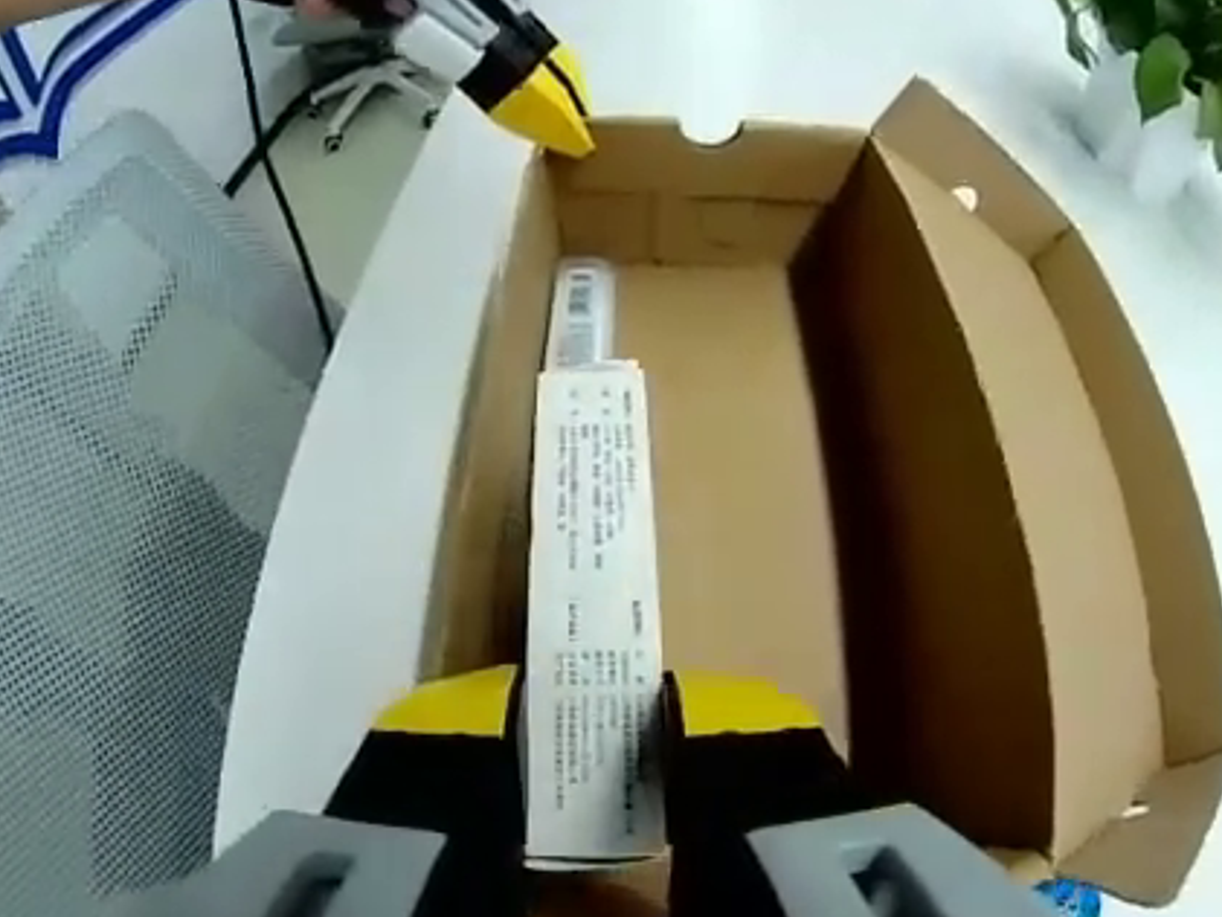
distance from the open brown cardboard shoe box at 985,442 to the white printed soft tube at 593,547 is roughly 12.5 centimeters
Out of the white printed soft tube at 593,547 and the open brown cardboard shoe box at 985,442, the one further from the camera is the open brown cardboard shoe box.
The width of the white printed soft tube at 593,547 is 2.6 centimeters.
